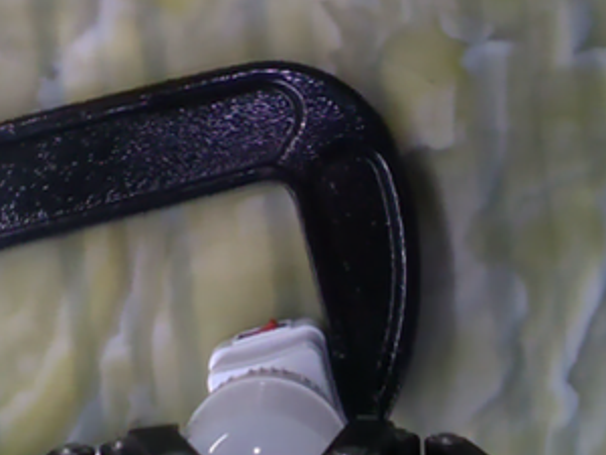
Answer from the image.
<question>Camera-to-spot at (261, 425) range, in centimetres? Number only.</question>
<answer>21.6</answer>
<question>What is the depth value of pixel (41, 314), in centimetres? Number only.</question>
<answer>34.2</answer>
<question>Judging from the image, how far is the black C-clamp at (31, 195) from the spot at (261, 425), in centimetres? Number only.</question>
<answer>15.3</answer>
<question>Range to the black C-clamp at (31, 195), in centimetres? Number only.</question>
<answer>32.7</answer>
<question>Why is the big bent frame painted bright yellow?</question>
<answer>It's black, not yellow.</answer>
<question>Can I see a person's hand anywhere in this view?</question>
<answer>No, there is no hand in view.</answer>
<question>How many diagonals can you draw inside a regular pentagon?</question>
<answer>A regular pentagon has five diagonals.</answer>
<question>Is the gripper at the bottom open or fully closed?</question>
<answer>Partly open, around a white object</answer>
